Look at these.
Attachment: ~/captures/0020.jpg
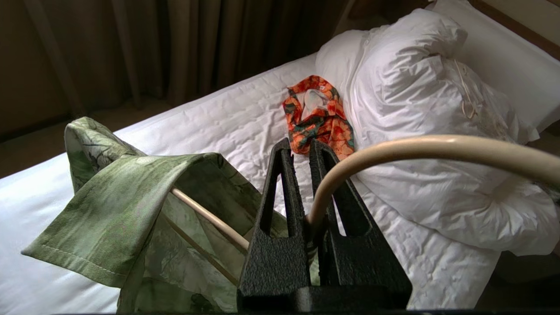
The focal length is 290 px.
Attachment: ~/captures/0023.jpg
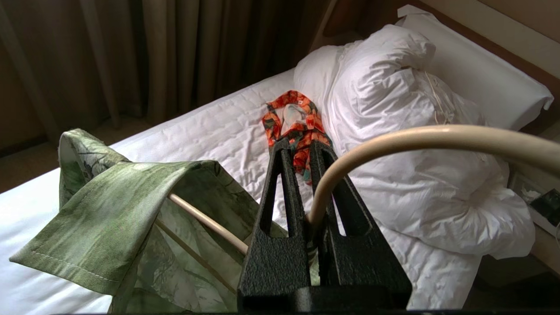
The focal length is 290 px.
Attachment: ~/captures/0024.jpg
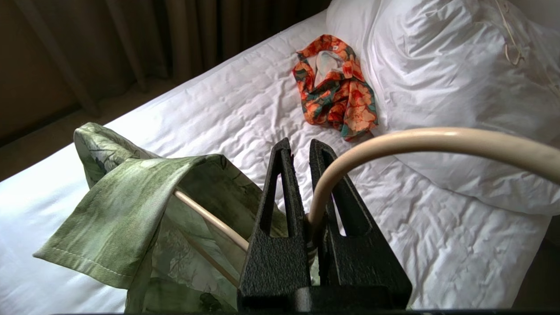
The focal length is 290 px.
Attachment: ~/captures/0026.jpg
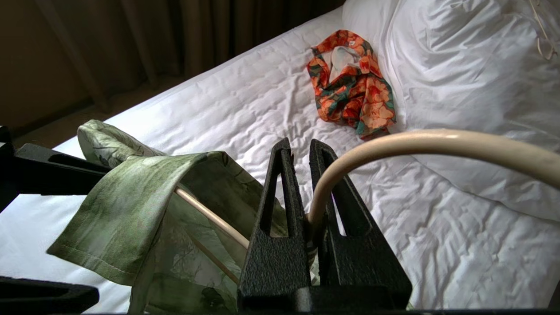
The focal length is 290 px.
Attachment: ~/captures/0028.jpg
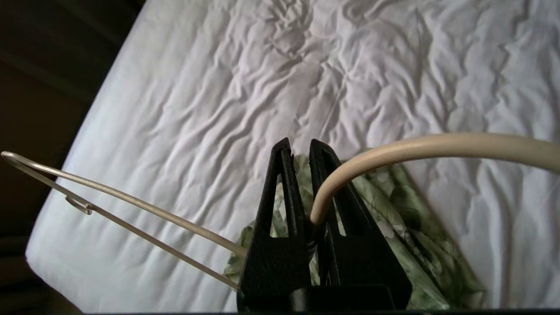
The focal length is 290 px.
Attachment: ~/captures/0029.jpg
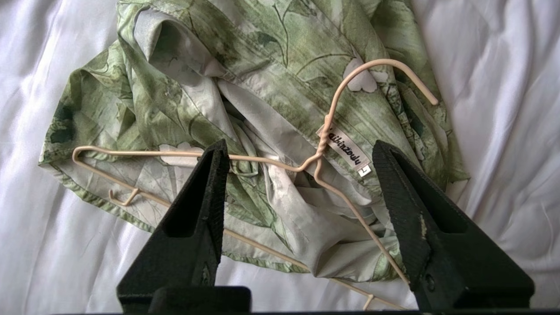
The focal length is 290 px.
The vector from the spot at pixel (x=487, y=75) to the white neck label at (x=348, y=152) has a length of 17 centimetres.
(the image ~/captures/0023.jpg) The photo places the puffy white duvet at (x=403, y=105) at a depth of 96 centimetres.
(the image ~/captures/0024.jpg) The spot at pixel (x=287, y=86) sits 105 centimetres from the camera.
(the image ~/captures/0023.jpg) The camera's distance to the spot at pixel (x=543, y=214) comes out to 140 centimetres.
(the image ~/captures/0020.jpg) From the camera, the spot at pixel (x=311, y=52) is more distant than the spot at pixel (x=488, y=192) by 124 centimetres.
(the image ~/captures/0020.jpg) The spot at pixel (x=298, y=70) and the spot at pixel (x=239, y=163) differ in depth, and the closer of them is the spot at pixel (x=239, y=163).
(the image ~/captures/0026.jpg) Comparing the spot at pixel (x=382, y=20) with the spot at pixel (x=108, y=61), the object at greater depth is the spot at pixel (x=108, y=61).
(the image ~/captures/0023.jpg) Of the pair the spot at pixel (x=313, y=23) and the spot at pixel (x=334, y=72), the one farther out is the spot at pixel (x=313, y=23).
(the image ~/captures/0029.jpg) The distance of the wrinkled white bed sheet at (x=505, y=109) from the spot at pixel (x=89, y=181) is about 43 centimetres.
